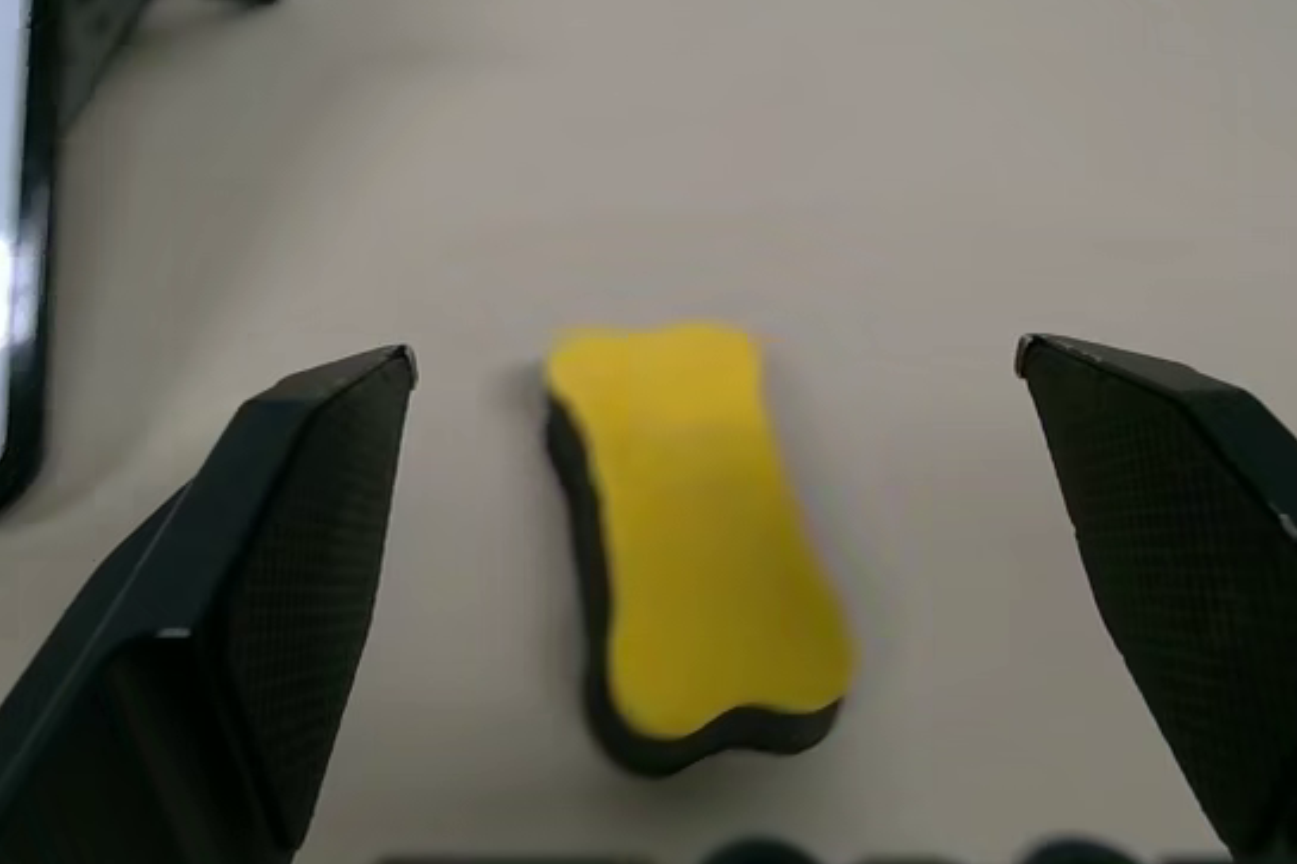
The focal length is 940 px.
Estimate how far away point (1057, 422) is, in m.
0.10
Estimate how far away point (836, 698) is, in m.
0.13
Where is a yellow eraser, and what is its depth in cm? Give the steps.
Pixel: (693, 531)
Edges: (666, 330), (731, 748)
Span in pixels = √((731 − 666)² + (748 − 330)²) = 423 px
True span ≈ 7.1 cm
Depth = focal length × true span ÷ span in pixels = 940 × 7.1 ÷ 423 = 15.8 cm
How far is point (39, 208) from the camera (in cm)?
16.0
